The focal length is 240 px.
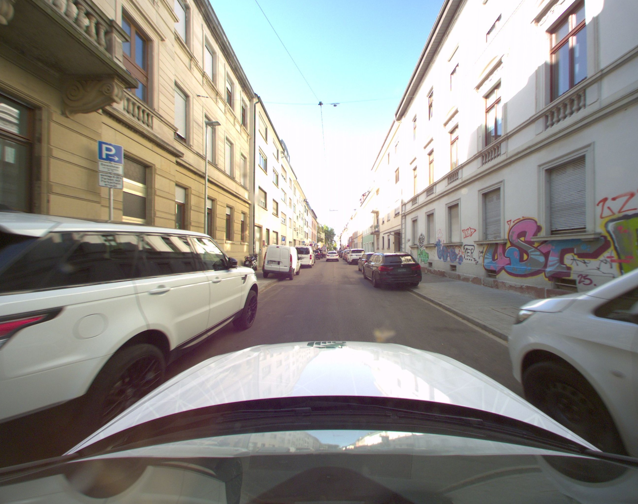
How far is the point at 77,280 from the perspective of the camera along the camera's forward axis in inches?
63.7

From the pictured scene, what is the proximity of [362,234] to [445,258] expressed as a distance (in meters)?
34.8

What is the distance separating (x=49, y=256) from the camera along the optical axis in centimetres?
157

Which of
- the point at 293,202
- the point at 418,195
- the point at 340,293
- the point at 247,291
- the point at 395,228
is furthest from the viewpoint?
the point at 293,202

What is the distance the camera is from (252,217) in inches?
688

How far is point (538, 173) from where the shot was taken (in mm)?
6794

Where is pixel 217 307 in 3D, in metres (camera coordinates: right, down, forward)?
(-1.50, 0.79, 3.37)

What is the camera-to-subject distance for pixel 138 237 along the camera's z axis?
2139 mm

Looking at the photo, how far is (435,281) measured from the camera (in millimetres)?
10884

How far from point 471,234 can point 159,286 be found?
1110 centimetres

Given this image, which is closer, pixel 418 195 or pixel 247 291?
pixel 247 291

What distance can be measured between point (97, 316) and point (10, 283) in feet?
1.61

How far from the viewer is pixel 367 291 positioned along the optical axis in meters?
9.00

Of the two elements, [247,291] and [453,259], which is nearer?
[247,291]

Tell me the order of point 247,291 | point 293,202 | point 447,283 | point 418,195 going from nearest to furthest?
point 247,291
point 447,283
point 418,195
point 293,202

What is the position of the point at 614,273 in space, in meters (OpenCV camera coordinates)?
(1.93, 0.15, 1.58)

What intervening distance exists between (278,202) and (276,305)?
20179 mm

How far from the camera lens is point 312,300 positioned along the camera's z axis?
7.35 meters

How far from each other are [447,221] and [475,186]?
2.64 meters

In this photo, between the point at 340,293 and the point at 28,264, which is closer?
the point at 28,264

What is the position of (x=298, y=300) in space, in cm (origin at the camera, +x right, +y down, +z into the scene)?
(-77, 152, 742)

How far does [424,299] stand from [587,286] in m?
6.21

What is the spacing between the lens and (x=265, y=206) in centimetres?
2112
